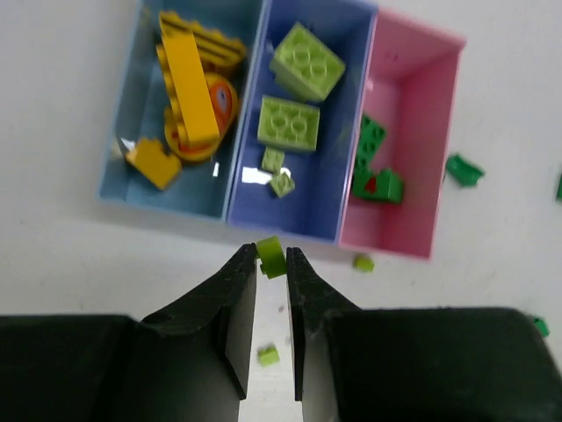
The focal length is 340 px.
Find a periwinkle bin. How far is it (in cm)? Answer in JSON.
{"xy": [342, 141], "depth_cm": 24.3}
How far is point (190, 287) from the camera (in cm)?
27.4
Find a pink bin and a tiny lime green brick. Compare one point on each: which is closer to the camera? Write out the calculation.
Pink bin: at (417, 132), depth ≈ 28.5 cm
Tiny lime green brick: at (270, 255), depth ≈ 14.5 cm
Depths: 14.5 < 28.5
Answer: tiny lime green brick
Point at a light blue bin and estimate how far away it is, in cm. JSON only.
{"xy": [141, 115], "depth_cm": 25.5}
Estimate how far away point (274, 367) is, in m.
0.291
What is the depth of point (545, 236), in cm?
36.5
